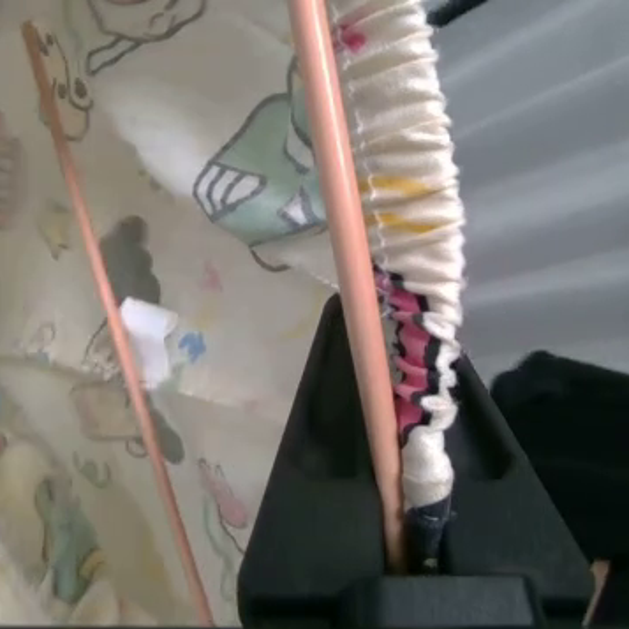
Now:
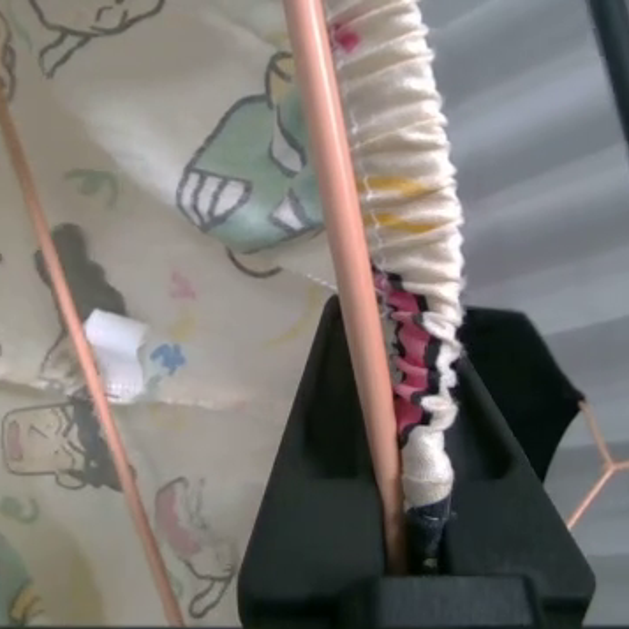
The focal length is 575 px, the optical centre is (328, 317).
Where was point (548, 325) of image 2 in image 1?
out of view
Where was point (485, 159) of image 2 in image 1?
out of view
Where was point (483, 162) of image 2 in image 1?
out of view
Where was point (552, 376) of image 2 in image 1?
out of view
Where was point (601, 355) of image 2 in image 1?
out of view
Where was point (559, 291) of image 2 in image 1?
out of view
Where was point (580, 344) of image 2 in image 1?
out of view
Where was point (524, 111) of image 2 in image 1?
out of view
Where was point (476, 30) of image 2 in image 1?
out of view
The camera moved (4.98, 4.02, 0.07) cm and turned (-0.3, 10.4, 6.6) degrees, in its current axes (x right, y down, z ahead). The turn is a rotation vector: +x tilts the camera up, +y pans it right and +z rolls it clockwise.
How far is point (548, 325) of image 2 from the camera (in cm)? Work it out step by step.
In image 1: out of view, so can't triangulate
Depth ≈ 100.9 cm
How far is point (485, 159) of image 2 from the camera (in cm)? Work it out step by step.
In image 1: out of view, so can't triangulate
Depth ≈ 110.7 cm
